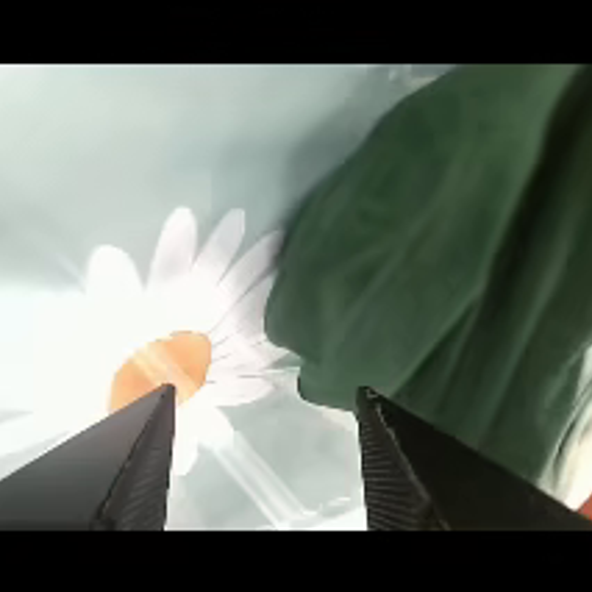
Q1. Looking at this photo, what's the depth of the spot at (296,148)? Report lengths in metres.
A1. ~0.196 m

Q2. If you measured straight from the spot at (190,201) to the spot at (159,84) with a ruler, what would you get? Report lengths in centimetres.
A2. ~3.4 cm

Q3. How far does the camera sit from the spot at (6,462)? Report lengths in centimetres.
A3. ~18.3 cm

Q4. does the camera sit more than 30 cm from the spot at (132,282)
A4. no

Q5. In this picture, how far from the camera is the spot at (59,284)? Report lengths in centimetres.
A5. ~16.3 cm

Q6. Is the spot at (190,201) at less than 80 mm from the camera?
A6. no

